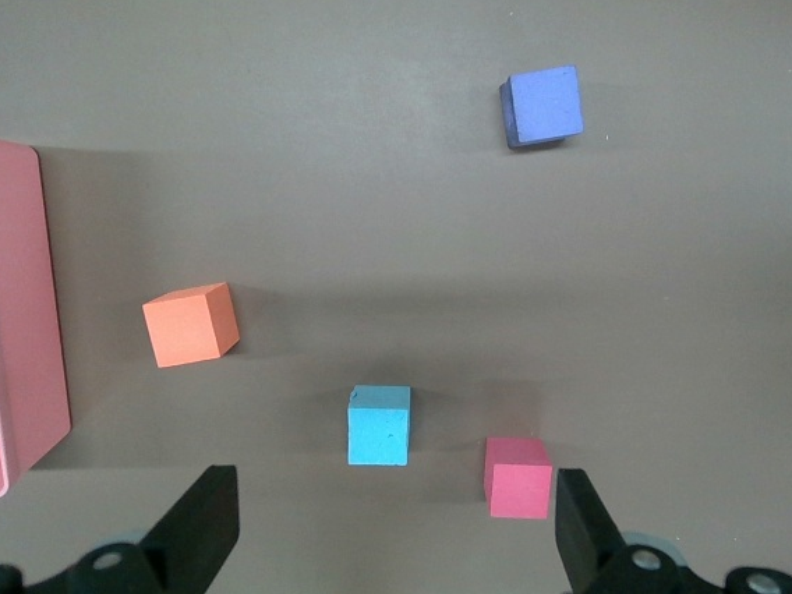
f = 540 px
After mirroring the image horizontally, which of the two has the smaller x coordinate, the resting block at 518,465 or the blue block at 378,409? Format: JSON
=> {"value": "the resting block"}
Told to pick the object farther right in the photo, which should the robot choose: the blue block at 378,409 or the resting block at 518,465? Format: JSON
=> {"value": "the resting block"}
